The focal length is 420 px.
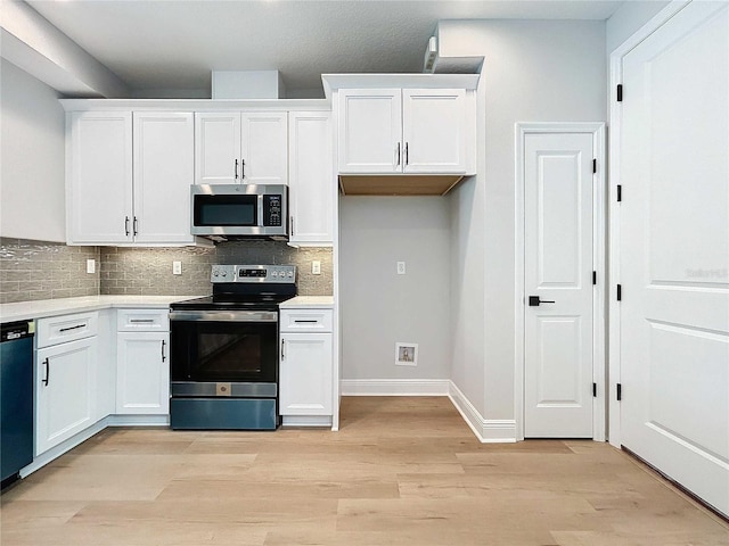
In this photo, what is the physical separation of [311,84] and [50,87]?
1982 millimetres

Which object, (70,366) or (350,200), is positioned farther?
(350,200)

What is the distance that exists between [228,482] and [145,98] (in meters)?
3.39

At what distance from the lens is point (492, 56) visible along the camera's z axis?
2.79 m

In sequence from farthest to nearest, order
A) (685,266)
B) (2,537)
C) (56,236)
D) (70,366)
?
(56,236) → (70,366) → (685,266) → (2,537)

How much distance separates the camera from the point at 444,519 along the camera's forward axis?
1931 mm

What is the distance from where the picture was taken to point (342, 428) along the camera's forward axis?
3.02m

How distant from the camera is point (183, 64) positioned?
3381 millimetres

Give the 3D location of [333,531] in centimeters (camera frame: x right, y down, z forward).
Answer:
(-14, 113, 184)

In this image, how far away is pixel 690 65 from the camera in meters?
2.12

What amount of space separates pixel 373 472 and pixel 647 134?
2.49m

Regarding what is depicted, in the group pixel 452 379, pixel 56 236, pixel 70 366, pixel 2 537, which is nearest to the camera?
pixel 2 537

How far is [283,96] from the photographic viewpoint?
363 centimetres

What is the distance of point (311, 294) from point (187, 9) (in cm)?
222

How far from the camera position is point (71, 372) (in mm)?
2629

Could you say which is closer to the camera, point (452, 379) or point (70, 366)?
point (70, 366)

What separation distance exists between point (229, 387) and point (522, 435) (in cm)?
202

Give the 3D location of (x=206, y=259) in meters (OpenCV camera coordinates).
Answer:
(-1.37, -0.11, 3.67)

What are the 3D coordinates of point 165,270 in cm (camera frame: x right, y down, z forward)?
(-173, -2, 366)

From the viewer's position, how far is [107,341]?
2.97 m

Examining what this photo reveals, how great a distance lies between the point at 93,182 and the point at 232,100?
126 cm

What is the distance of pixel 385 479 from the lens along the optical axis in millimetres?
2289
